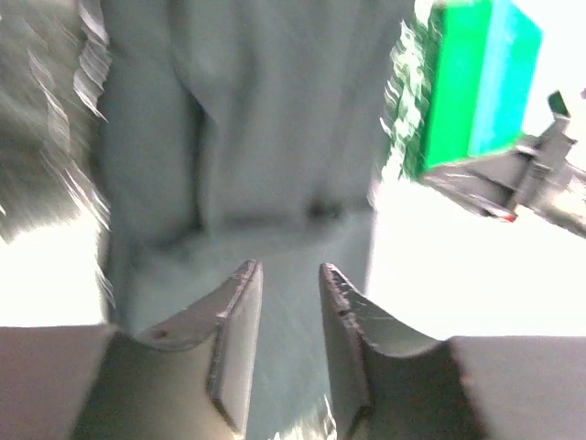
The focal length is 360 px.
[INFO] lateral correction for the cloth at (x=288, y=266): Left by 0.004 meters.
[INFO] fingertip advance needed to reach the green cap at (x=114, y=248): Not in frame.
